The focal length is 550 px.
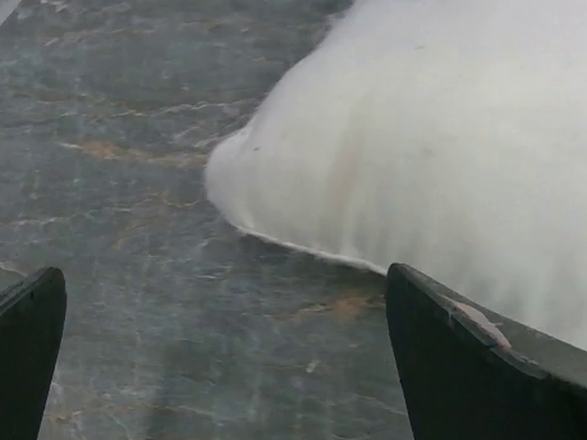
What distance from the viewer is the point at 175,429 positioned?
0.814 ft

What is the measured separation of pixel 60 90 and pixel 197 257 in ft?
0.459

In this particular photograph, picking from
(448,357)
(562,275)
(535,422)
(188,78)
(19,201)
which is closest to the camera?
(535,422)

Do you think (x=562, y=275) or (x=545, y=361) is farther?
(x=562, y=275)

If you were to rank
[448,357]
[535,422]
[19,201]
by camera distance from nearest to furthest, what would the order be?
[535,422] < [448,357] < [19,201]

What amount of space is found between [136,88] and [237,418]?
0.202 meters

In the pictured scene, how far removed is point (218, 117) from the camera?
330 millimetres

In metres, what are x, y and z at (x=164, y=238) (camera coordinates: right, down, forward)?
(-0.070, 0.010, 0.290)

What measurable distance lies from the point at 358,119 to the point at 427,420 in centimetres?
10.4

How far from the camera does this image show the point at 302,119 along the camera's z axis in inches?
7.97

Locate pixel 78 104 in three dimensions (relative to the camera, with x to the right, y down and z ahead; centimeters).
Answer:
(-13.0, -7.0, 32.1)

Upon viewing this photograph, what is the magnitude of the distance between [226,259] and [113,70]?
14.6cm

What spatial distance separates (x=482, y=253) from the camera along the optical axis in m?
0.192

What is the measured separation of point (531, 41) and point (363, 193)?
0.233 ft

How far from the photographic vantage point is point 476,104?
0.179 meters

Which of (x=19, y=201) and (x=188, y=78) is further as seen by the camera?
(x=188, y=78)

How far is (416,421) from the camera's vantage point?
130mm

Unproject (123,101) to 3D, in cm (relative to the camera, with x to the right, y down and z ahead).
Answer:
(-10.4, -7.2, 32.6)

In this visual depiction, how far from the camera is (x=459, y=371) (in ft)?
0.347

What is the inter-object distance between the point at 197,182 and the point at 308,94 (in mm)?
124

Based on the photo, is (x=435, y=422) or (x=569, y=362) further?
(x=435, y=422)

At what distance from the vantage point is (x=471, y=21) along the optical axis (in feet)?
0.624

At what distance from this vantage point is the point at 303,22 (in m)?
0.376
